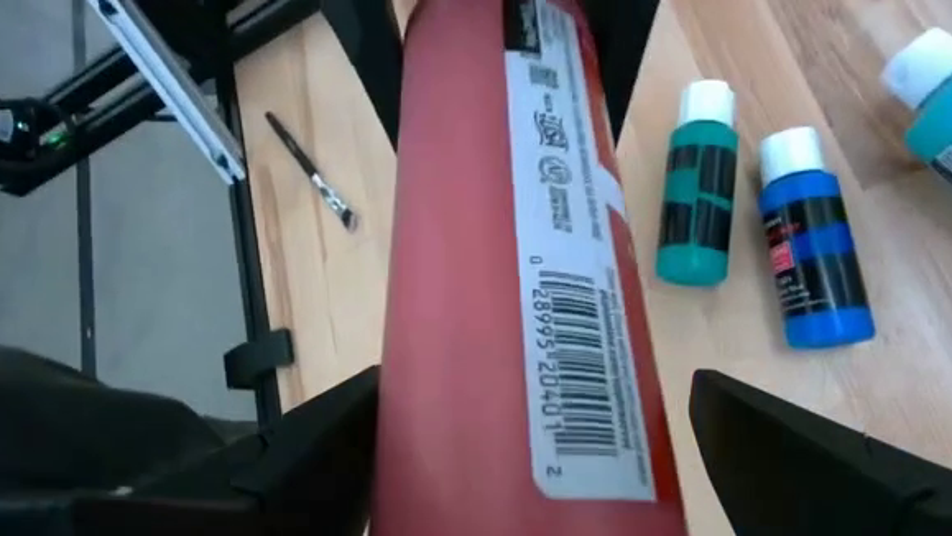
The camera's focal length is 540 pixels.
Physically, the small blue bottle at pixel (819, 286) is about 99 millimeters in length.
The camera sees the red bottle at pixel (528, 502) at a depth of 65 millimeters.
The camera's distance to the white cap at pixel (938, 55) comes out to 220 millimeters.
